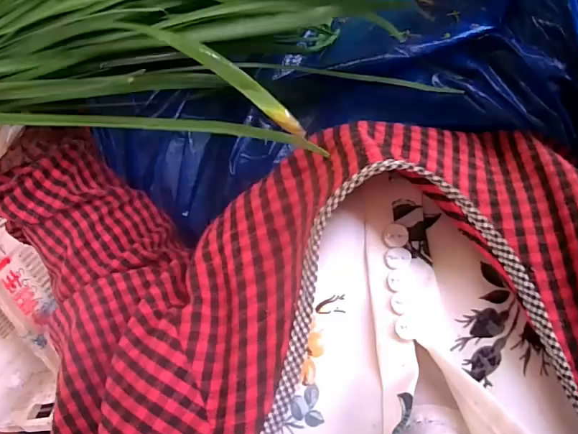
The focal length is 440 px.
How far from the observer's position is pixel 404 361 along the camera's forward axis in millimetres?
178

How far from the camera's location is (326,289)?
8.13 inches

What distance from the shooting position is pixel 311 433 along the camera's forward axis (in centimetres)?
17.3

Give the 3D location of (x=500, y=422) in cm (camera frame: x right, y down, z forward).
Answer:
(7.7, 7.6, 13.6)

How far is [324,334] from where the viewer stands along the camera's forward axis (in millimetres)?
196

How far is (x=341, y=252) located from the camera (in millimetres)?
213

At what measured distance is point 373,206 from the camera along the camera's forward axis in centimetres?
22.3

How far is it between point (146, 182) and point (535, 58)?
0.356m

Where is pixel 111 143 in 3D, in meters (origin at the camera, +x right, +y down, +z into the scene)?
(-0.156, -0.063, 0.361)

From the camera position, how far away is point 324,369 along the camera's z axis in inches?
7.41

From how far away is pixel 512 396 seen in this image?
156 millimetres

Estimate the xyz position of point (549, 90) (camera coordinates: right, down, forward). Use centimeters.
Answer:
(21.6, -10.0, 30.7)

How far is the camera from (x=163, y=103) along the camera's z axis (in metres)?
0.361
